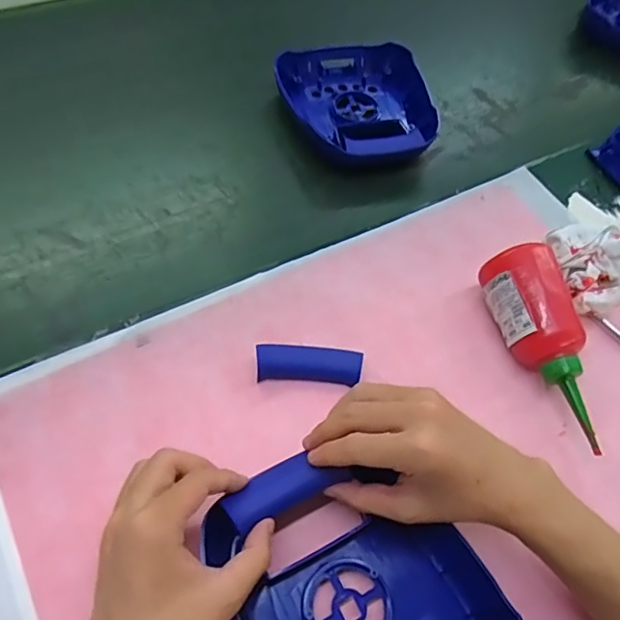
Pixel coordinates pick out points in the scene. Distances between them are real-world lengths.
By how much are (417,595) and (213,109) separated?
551 millimetres

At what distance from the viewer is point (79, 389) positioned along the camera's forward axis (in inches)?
16.17

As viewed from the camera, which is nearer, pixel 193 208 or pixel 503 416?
pixel 503 416

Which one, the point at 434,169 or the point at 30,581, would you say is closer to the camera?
the point at 30,581

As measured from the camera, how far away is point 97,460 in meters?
0.385

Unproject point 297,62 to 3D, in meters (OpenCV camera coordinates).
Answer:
(-0.015, -0.298, 0.638)

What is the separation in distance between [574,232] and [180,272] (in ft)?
1.174

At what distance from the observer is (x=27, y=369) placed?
1.362 feet

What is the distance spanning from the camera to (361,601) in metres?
0.339

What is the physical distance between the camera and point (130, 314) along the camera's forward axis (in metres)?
0.458

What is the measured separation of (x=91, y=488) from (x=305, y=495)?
154 mm

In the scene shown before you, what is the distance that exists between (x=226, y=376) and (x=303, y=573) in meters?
0.155

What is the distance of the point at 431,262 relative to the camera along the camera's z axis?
1.666 ft

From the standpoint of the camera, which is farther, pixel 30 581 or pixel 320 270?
pixel 320 270

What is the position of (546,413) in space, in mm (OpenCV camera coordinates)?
(194, 85, 436)

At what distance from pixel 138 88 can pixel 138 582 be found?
1.835 feet

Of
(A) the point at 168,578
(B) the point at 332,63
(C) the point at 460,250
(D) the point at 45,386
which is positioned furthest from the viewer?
(B) the point at 332,63

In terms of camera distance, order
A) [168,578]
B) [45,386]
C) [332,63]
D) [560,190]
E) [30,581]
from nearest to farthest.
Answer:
1. [168,578]
2. [30,581]
3. [45,386]
4. [560,190]
5. [332,63]

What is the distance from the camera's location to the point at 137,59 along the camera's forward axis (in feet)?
2.094

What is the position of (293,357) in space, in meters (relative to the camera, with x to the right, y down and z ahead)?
(-0.013, 0.038, 0.419)

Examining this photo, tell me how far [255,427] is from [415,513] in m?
0.134

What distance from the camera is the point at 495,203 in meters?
0.555

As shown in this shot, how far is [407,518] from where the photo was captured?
331 mm
